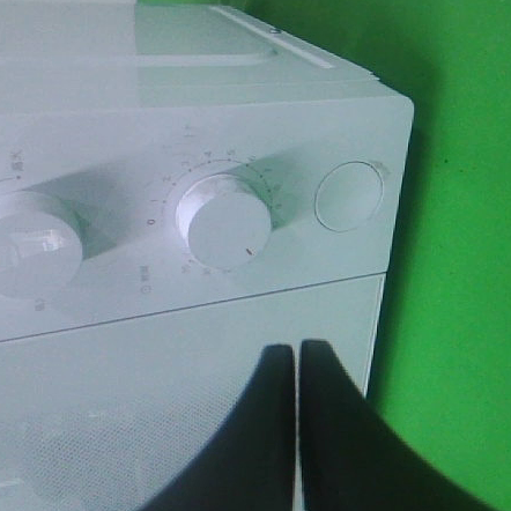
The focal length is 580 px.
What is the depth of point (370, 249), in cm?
27.4
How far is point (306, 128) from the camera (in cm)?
23.6
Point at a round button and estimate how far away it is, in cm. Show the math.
Position in the image: (349, 193)
Edges: (321, 223), (375, 170)
Apparent size = sqrt((375 - 321)**2 + (223 - 170)**2) = 76 px
True size ~ 3.4 cm
Distance from the camera = focal length * true size / apparent size = 580 * 3.4 / 76 = 25.9 cm
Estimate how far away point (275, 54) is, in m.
0.304
